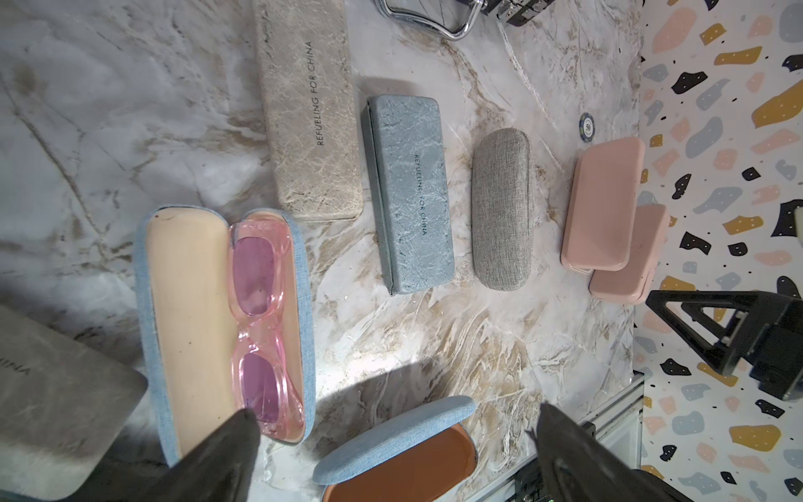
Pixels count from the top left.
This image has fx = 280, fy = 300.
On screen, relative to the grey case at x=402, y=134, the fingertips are lower.
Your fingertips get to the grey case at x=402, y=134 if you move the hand 5 millimeters to the right, 69 millimeters up and 193 millimeters forward.
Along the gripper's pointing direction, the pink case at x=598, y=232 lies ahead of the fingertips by 279 millimeters.
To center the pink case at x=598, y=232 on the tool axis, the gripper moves 262 millimeters to the right and 47 millimeters down.
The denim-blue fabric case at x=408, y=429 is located 168 millimeters from the end effector's fingertips.
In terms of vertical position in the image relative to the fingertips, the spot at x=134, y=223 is further up.
